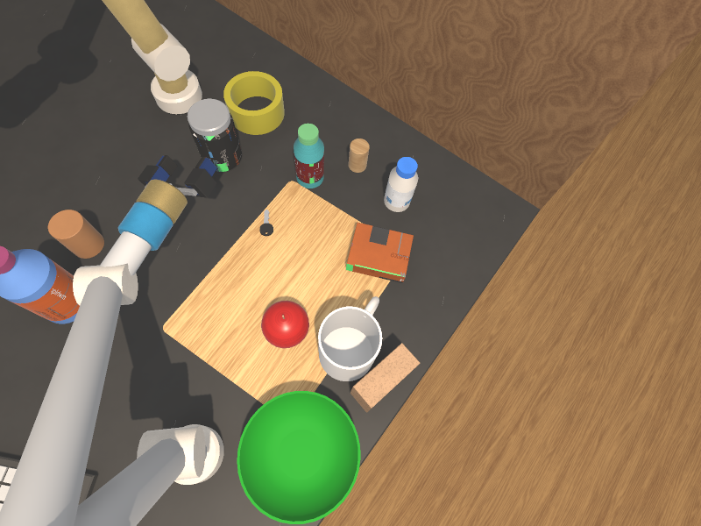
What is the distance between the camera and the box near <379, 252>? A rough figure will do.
683 mm
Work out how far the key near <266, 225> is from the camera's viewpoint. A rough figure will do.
717 mm
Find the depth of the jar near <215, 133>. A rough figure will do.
666 mm
